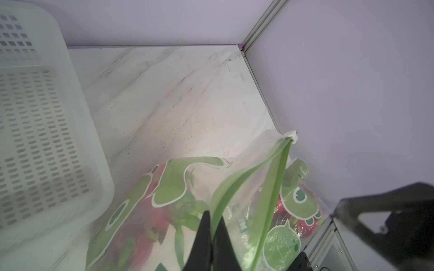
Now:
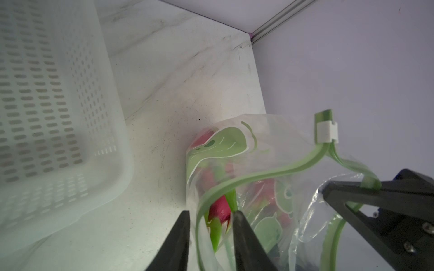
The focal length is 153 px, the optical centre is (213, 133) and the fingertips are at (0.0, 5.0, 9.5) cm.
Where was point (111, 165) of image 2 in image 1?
[99, 190]
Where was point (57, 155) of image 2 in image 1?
[69, 188]
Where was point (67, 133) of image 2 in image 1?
[76, 169]
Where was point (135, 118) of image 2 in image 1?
[130, 147]
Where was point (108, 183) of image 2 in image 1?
[94, 205]
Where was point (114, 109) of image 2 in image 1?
[93, 146]
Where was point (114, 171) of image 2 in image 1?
[100, 195]
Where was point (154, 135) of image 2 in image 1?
[149, 159]
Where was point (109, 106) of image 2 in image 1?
[89, 145]
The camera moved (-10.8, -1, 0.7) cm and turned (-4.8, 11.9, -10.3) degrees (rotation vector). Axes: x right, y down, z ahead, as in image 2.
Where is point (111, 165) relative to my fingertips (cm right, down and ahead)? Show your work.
In image 1: (99, 190)
Lens distortion: small
With the camera's turn undone = (99, 190) rotated by (4.8, -11.9, 10.3) degrees = (34, 158)
Shift in x = 34 − 111 = -77 px
Pixels from centre = 34 − 213 = -179 px
Depth = (focal length × move right − pixels from centre × move ahead) / shift = (153 × (-10.8) − (-179) × 0.7) / (-77) = (-1652.4 − (-125.3)) / (-77) = -1527.1 / (-77) = 19.8 cm
Right of the camera ≈ -13.3 cm
Down from the camera ≈ 3.9 cm
Offset = (right, down, depth) − fingertips = (-13.3, 3.9, 19.8) − (0.0, 5.0, 9.5) = (-13.3, -1.1, 10.3) cm
Between the fingers? no
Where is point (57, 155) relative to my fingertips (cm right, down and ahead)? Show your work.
In image 1: (69, 188)
Lens distortion: small
With the camera's turn undone = (69, 188) rotated by (4.8, -11.9, 10.3) degrees = (-11, 151)
Shift in x = -11 − 57 = -68 px
Pixels from centre = -11 − 213 = -224 px
Depth = (focal length × move right − pixels from centre × move ahead) / shift = (153 × (-10.8) − (-224) × 0.7) / (-68) = (-1652.4 − (-156.8)) / (-68) = -1495.6 / (-68) = 22.0 cm
Right of the camera ≈ -22.6 cm
Down from the camera ≈ 3.0 cm
Offset = (right, down, depth) − fingertips = (-22.6, 3.0, 22.0) − (0.0, 5.0, 9.5) = (-22.6, -2.0, 12.5) cm
Between the fingers? no
